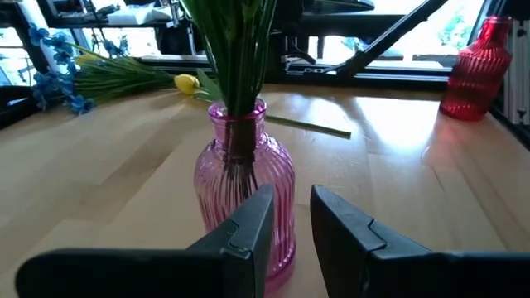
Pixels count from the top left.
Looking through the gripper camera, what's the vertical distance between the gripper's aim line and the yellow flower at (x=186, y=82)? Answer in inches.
0.4 up
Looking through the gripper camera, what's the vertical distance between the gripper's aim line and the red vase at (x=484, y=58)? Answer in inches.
2.1 up
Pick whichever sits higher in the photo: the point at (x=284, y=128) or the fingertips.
the point at (x=284, y=128)
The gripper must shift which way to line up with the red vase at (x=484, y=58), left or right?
right
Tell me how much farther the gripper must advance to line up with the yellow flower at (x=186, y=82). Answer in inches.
15.2
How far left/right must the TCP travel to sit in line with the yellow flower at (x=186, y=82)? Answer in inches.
6.0 left
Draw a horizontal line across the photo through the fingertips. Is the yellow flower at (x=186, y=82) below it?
no
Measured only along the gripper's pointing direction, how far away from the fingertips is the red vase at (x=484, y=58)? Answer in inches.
10.3
